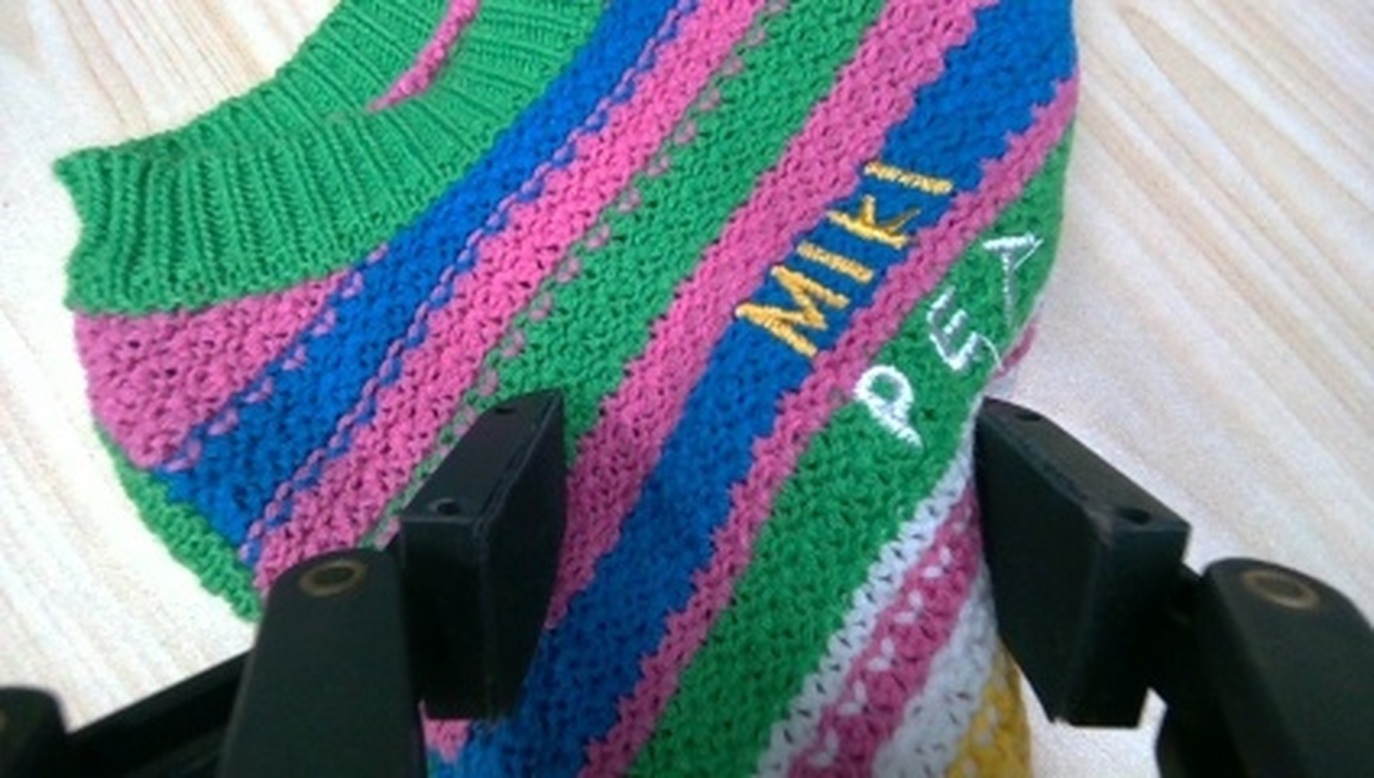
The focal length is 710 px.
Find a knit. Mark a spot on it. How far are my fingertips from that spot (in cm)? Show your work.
Where the fingertips would meet: at (741, 430), depth ~ 11.2 cm
Knit: at (688, 209), depth ~ 9.3 cm
Forward = object depth - fingertip depth = 9.3 - 11.2 = -1.9 cm
Right of the fingertips ~ -0.8 cm
Down from the fingertips ~ -3.0 cm
Total distance = sqrt(forward**2 + right**2 + down**2) = sqrt((-1.9)**2 + (-0.8)**2 + (-3.0)**2) = 3.6 cm
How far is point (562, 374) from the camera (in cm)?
8.9
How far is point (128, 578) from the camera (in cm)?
11.5
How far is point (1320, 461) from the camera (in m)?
0.116
